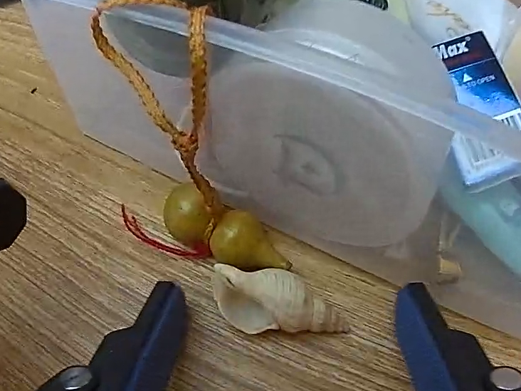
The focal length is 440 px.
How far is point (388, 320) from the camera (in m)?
0.126
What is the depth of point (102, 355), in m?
0.081
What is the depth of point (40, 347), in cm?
11.3
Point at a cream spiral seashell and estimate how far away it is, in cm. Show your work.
Location: (265, 300)
Endpoints: (215, 297), (336, 307)
Apparent size = sqrt((336 - 215)^2 + (307 - 297)^2) = 121 px
Real size ≈ 3.4 cm
Depth = focal length * real size / apparent size = 440 * 3.4 / 121 = 12.4 cm
